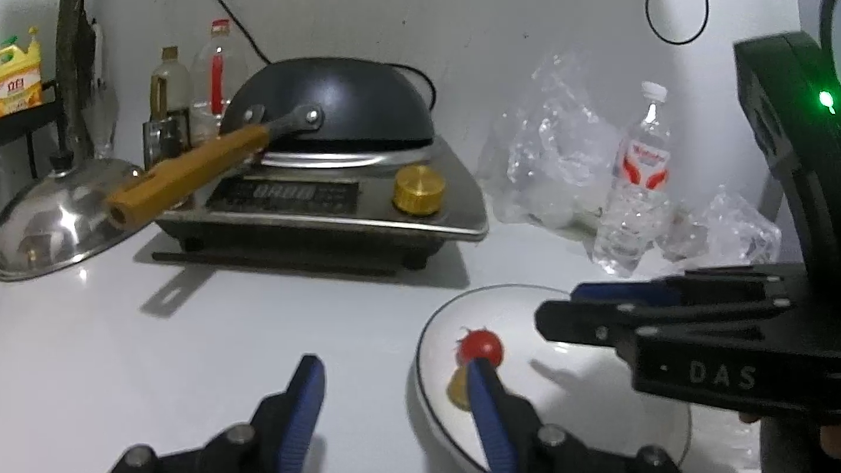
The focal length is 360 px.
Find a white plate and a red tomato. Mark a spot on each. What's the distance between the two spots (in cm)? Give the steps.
White plate: at (579, 390), depth ≈ 20.3 cm
Red tomato: at (481, 342), depth ≈ 20.2 cm
Gap across the image ≈ 7.8 cm
Depth gap = 20.3 − 20.2 = 0.1 cm
Distance = √(gap across the image² + depth gap²) = √(7.8² + 0.1²) = 7.8 cm
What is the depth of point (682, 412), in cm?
15.2
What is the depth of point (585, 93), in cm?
44.4
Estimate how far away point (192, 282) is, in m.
0.283
